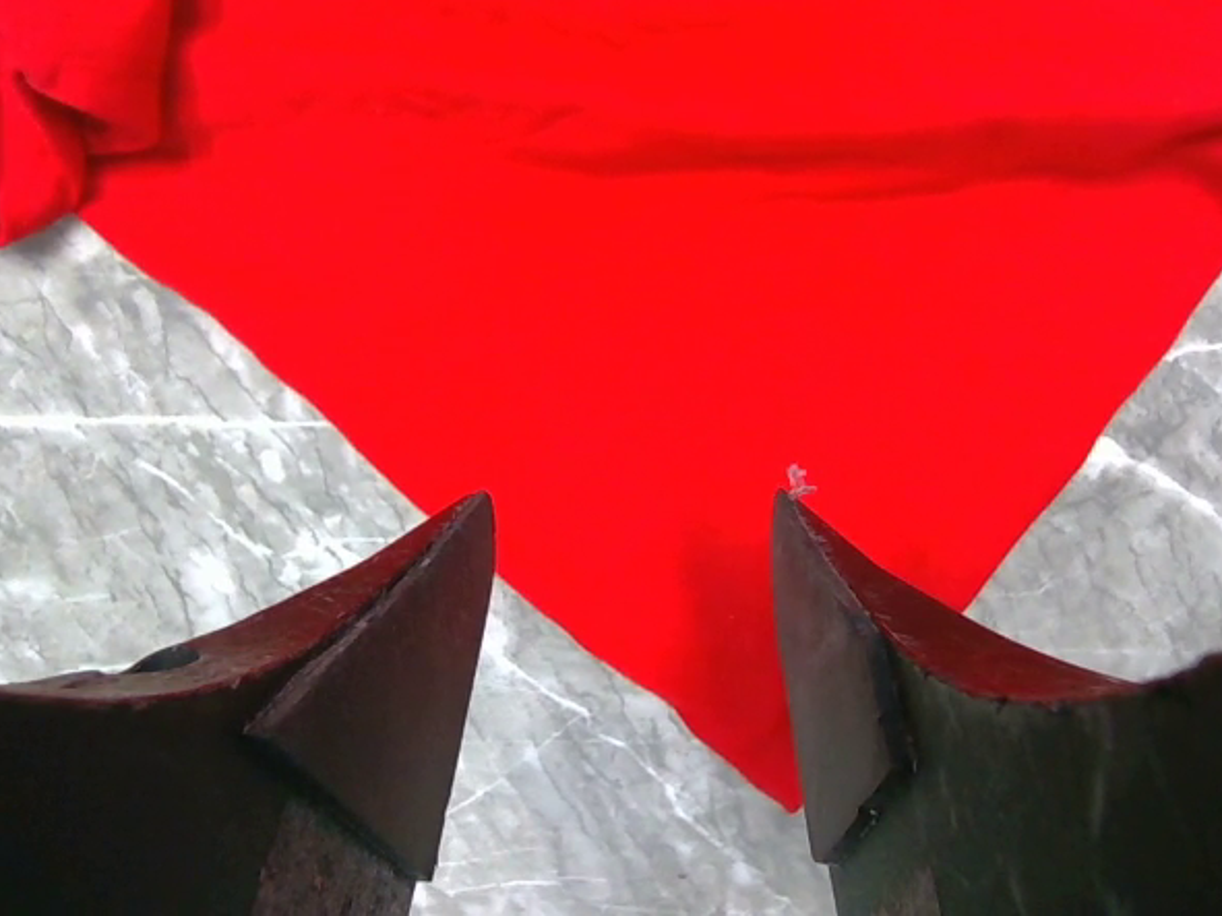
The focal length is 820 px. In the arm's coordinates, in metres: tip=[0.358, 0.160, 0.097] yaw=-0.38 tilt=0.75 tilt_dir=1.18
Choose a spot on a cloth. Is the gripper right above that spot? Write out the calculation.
Cloth: pixel (621, 224)
Going straight down, the gripper lands at: (638, 443)
Offset right in the picture ≈ -0.004 m
Offset up in the picture ≈ 0.062 m
Picture right, in the arm's axes = (cos(yaw), sin(yaw)) = (cos(-0.38), sin(-0.38)) = (0.929, -0.371)
Picture up, in the arm's axes = (-sin(yaw), cos(yaw)) = (0.371, 0.929)
Move = offset right × picture right + offset up × picture up = -0.004 × (0.929, -0.371) + 0.062 × (0.371, 0.929) = (0.019, 0.059) m
Goal = tip + move = (0.358, 0.160) + (0.019, 0.059) = (0.377, 0.219) m
Distance to move = √(0.019² + 0.059²) = 0.062 m
Lined up (within 0.02 m)? 0.062 ≥ 0.02, so no
